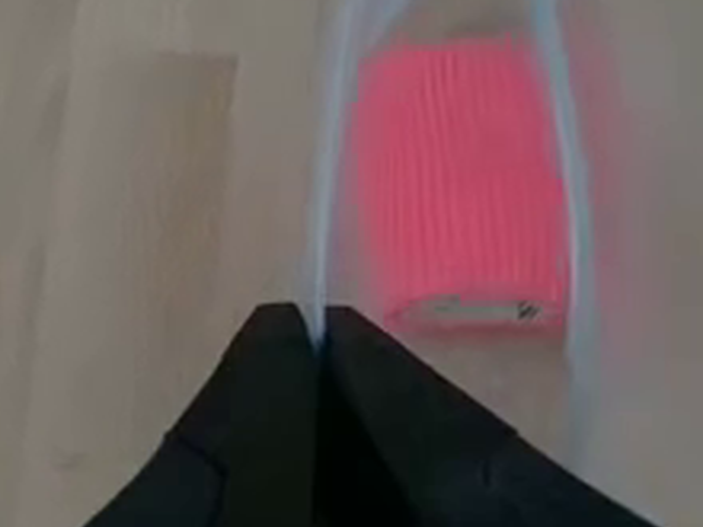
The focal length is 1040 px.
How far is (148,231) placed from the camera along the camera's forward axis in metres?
0.253

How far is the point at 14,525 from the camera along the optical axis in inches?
9.58

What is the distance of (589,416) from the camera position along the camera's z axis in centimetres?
24.3

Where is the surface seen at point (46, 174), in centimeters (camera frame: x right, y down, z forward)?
(-7.8, -2.3, 25.6)

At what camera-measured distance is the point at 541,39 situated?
0.842 ft

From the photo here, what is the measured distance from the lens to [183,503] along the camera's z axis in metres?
0.065

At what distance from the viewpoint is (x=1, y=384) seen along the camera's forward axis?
24.8 cm

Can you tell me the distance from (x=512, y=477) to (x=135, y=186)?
19.7 cm

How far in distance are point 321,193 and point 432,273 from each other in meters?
0.035

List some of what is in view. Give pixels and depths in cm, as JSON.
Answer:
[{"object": "pink roll", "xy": [464, 183], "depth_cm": 24.4}]

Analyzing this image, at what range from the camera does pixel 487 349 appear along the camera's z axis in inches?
9.72

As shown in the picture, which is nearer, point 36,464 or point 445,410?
point 445,410

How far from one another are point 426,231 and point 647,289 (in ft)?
0.169

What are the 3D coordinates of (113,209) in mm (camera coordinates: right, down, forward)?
(-60, -14, 254)

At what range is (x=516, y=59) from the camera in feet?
0.836

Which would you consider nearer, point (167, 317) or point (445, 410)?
point (445, 410)

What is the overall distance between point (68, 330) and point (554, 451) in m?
0.117
